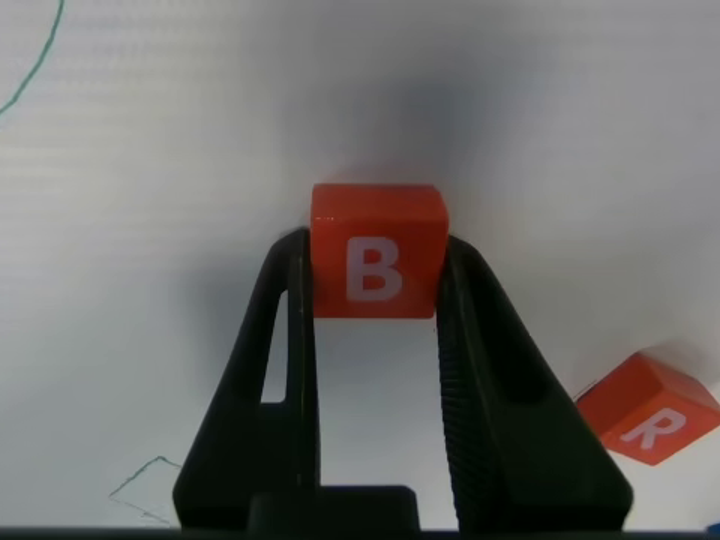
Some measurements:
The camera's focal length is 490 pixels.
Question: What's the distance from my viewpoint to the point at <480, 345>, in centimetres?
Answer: ~9.0 centimeters

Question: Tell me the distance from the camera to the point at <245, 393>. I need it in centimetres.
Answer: ~8.3 centimeters

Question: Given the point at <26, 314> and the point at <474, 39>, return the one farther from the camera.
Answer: the point at <26, 314>

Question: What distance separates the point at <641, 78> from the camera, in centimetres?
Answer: ~10.8 centimeters

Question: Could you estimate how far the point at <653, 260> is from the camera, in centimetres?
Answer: ~13.7 centimeters

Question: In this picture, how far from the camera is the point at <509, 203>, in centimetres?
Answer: ~12.3 centimeters

